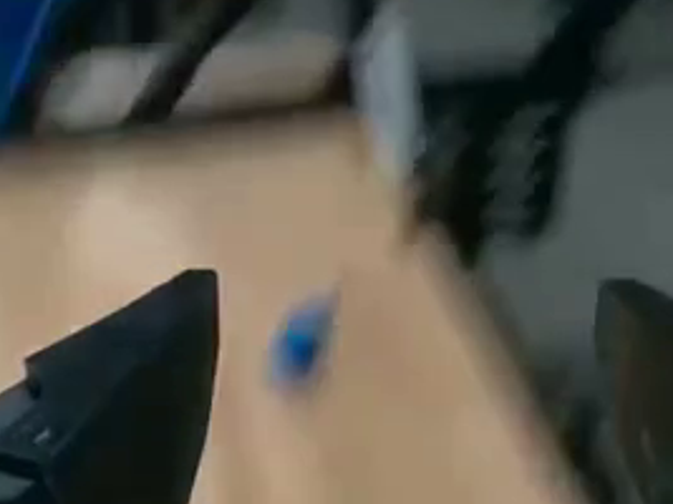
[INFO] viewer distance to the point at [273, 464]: 48.4 centimetres
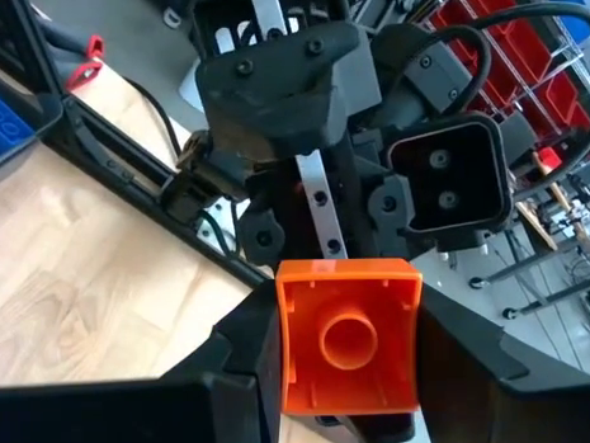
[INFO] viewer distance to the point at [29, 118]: 41.1 centimetres
